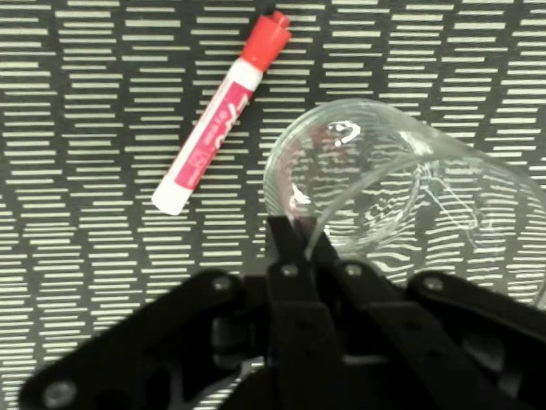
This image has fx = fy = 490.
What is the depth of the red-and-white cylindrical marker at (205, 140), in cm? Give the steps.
Actual span ≈ 12.1 cm
Endpoints: (163, 212), (282, 14)
Span in pixels = √((282 − 163)² + (212 − 14)²) = 231 px
Distance from the camera = focal length × actual span ÷ span in pixels = 490 × 12.1 ÷ 231 = 25.7 cm
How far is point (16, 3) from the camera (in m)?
0.240
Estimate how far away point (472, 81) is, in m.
0.272
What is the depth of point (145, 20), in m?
0.248
